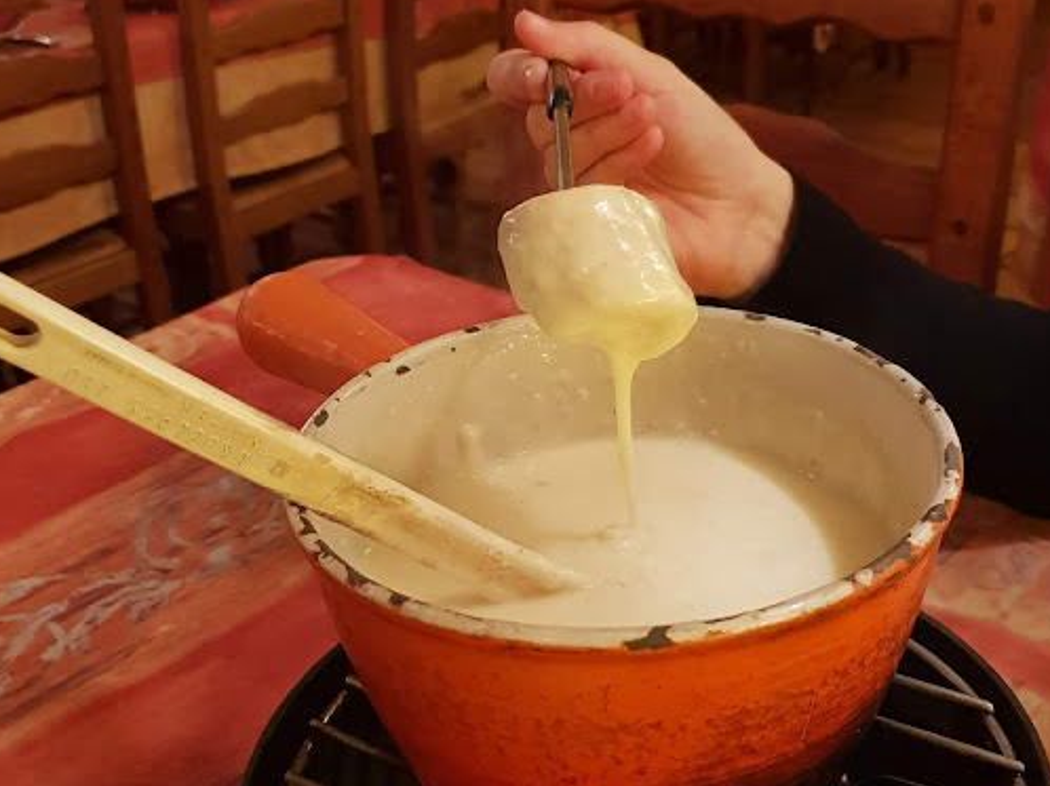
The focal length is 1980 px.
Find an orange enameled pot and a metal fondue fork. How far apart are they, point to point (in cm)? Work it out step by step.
Orange enameled pot: pixel (627, 700), depth ≈ 53.4 cm
Metal fondue fork: pixel (561, 119), depth ≈ 74.0 cm
Gap across the image ≈ 21.0 cm
Depth gap = 74.0 − 53.4 = 20.6 cm
Distance = √(gap across the image² + depth gap²) = √(21.0² + 20.6²) = 29.4 cm
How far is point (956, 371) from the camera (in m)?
0.962
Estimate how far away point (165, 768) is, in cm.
76.7
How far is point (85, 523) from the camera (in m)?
0.911
